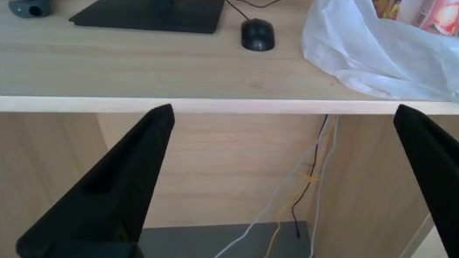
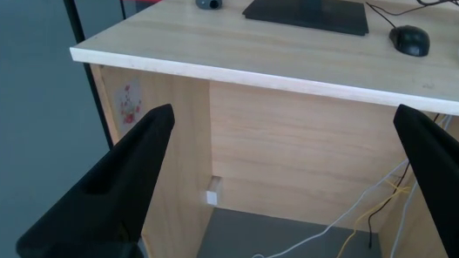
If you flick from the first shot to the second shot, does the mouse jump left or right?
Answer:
right
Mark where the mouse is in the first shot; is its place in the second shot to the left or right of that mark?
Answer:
right
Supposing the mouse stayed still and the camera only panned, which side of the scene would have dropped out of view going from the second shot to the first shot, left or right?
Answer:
left
